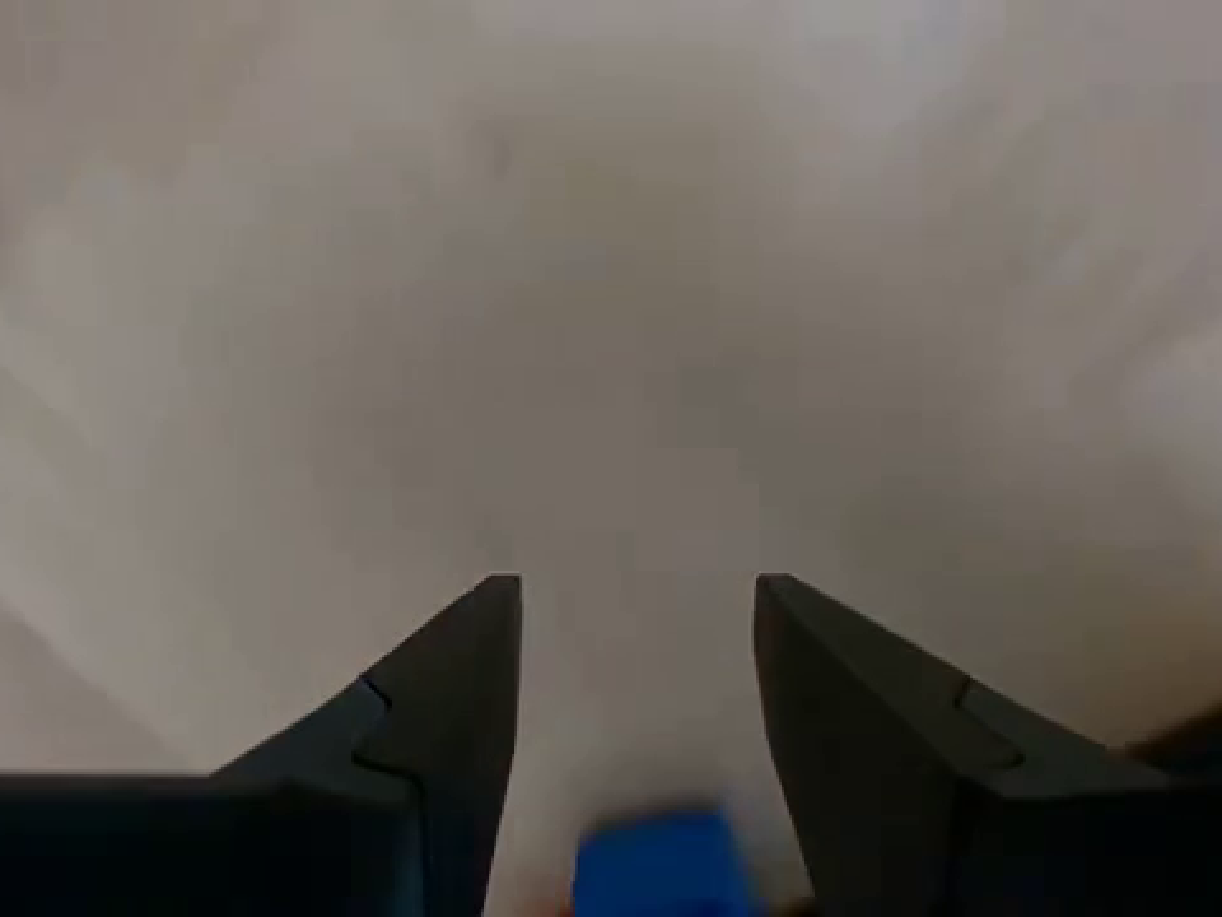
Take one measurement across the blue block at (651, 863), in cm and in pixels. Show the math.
Physical size ≈ 3.2 cm
Edge pixels: (579, 863), (739, 863)
Size in the image = 739 − 579 = 160 px
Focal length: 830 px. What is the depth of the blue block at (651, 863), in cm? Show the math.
Distance from the camera = focal length × physical size ÷ size in the image = 830 × 3.2 ÷ 160 = 16.6 cm
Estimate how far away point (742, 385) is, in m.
0.135
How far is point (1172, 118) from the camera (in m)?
0.114
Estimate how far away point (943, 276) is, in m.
0.125
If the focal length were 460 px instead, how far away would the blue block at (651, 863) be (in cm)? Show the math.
Distance from the camera = focal length × physical size ÷ size in the image = 460 × 3.2 ÷ 160 = 9.2 cm
